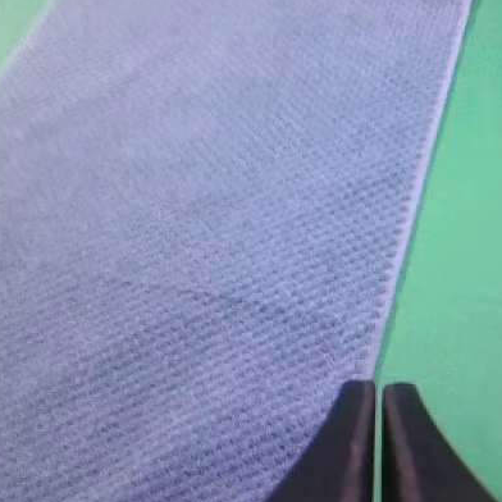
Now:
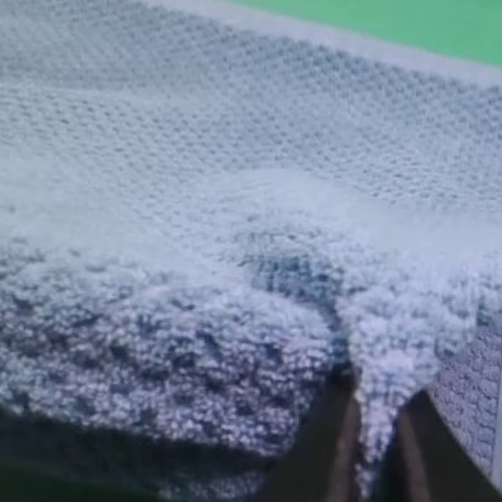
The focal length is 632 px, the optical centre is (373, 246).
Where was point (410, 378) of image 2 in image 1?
moved
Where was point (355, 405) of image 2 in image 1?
moved
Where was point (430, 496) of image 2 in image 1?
on the gripper
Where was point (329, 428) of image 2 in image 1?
on the gripper
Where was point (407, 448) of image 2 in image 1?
on the gripper
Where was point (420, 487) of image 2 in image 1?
on the gripper
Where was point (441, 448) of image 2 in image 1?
on the gripper
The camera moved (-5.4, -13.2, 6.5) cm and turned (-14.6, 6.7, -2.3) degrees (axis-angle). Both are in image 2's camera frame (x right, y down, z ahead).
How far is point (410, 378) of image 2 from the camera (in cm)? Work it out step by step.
In image 1: it moved, so can't triangulate
Estimated depth: about 11.8 cm
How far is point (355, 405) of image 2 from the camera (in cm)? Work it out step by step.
In image 1: it moved, so can't triangulate
Estimated depth: about 10.9 cm
